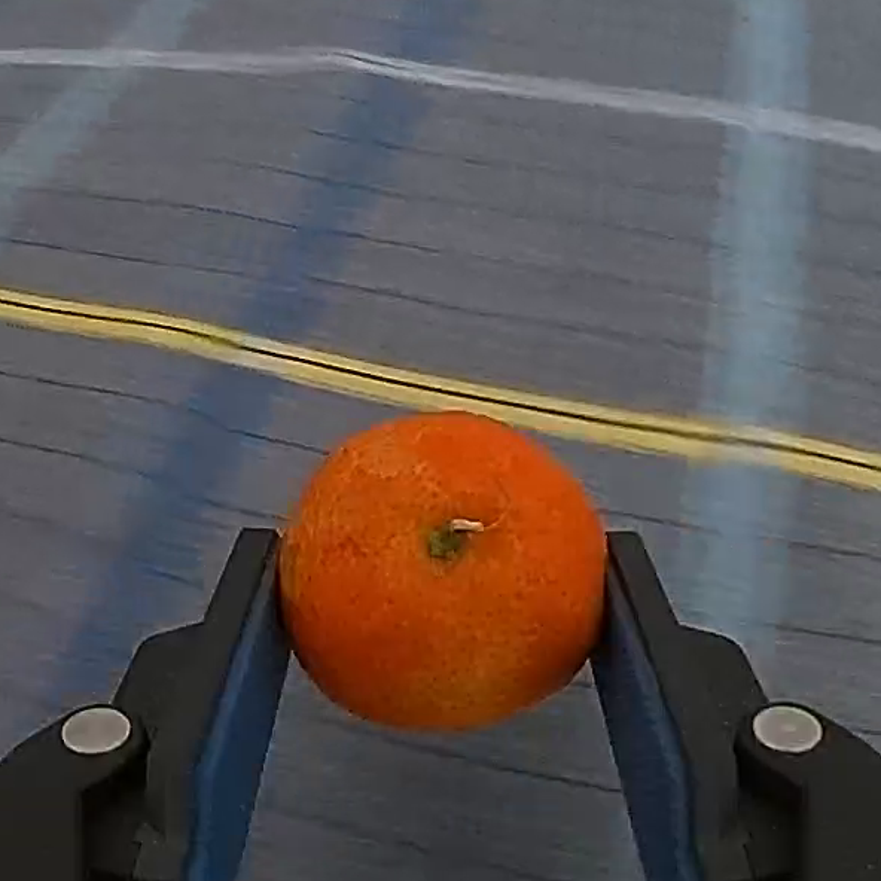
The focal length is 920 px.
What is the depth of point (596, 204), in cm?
21.8
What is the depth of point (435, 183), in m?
0.228
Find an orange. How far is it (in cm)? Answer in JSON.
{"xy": [438, 557], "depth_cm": 9.7}
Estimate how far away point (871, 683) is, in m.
0.136
